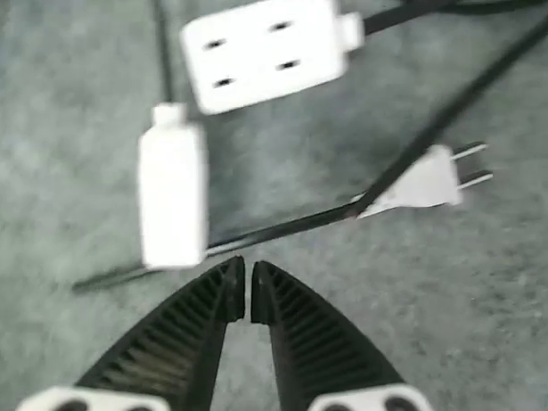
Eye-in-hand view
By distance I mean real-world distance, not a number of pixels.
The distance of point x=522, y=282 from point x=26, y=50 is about 22.5 centimeters.
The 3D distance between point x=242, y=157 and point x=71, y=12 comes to 8.0 centimeters.
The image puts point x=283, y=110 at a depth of 15.7 centimeters.
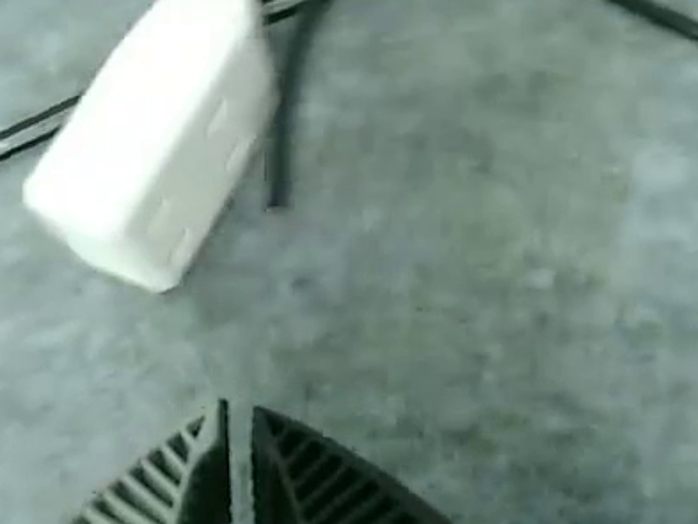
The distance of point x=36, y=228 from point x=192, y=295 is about 3.7 centimeters.
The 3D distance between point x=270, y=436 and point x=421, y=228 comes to 5.6 centimeters.
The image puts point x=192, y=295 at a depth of 15.7 centimeters.
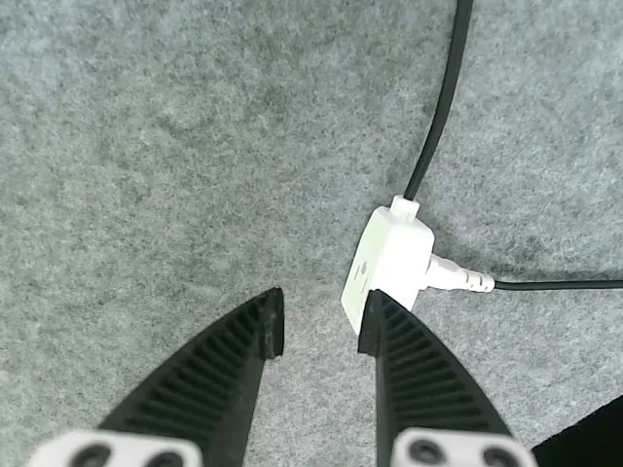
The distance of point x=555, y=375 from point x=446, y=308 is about 6.9 centimeters.
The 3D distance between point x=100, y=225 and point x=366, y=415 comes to 16.0 centimeters.
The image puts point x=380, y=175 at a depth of 18.7 centimeters.
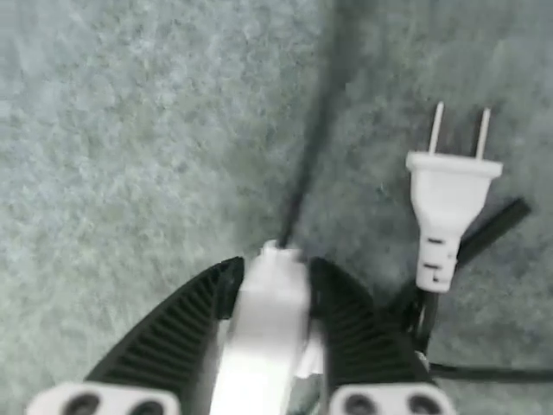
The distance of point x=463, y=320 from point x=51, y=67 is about 16.4 centimeters.
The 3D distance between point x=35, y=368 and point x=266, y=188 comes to 12.3 centimeters.
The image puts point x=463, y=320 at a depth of 12.7 centimeters.
